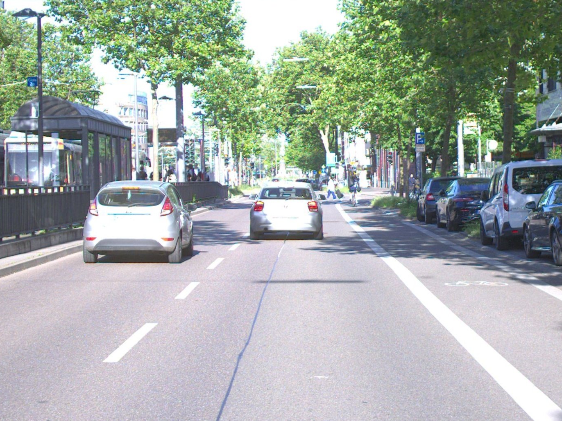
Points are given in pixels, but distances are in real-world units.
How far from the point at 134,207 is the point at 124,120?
49.2 ft

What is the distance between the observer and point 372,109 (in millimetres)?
72824

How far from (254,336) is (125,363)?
2082mm

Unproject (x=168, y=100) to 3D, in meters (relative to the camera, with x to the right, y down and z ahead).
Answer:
(-4.54, -4.43, 57.07)

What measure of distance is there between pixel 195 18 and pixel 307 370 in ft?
147

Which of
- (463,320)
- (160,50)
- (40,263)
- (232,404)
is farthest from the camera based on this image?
(160,50)

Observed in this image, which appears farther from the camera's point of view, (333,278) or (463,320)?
(333,278)

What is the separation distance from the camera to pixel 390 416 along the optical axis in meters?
8.87

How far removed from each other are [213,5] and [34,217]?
105 ft

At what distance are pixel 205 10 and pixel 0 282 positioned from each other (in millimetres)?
35975

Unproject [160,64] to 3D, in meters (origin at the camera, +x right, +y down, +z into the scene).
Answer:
(-4.89, -5.87, 57.00)

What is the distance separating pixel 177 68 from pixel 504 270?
3364 cm

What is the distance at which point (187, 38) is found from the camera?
177 feet

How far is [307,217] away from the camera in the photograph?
33100 mm

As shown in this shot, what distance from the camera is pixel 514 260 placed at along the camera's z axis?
23539 millimetres

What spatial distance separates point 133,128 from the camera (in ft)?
131

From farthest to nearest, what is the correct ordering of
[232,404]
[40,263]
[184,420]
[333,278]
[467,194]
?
[467,194]
[40,263]
[333,278]
[232,404]
[184,420]

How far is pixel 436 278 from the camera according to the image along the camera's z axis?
20.1 m

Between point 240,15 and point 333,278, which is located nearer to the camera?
point 333,278

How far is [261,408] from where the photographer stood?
9.13 m

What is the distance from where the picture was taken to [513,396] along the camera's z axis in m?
9.57

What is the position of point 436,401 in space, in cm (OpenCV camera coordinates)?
(105, 128, 949)

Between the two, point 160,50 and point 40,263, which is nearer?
point 40,263
